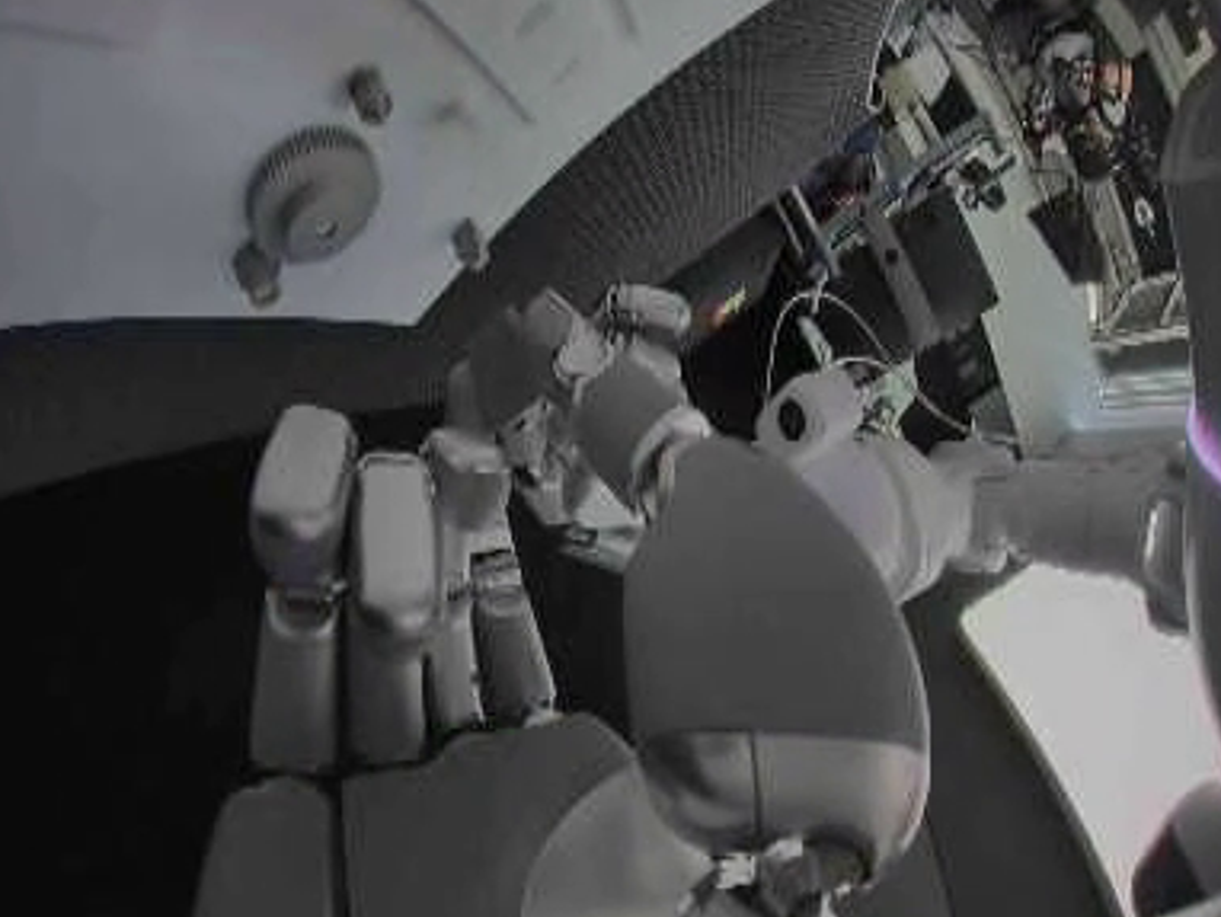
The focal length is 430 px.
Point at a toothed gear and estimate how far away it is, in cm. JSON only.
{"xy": [314, 193], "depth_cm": 14.3}
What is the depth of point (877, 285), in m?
0.987
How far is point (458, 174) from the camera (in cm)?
21.2
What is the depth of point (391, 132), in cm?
16.1
